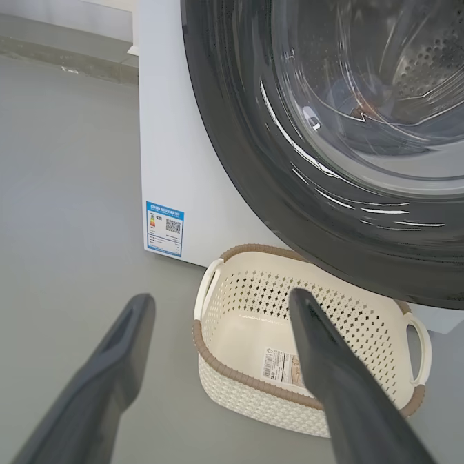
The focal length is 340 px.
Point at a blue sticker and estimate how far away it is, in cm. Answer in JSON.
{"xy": [163, 218], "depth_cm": 55.9}
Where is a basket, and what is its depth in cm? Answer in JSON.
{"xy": [243, 335], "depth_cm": 54.6}
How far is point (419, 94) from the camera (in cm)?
38.0
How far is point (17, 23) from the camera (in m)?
1.241
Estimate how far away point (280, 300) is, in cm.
55.5
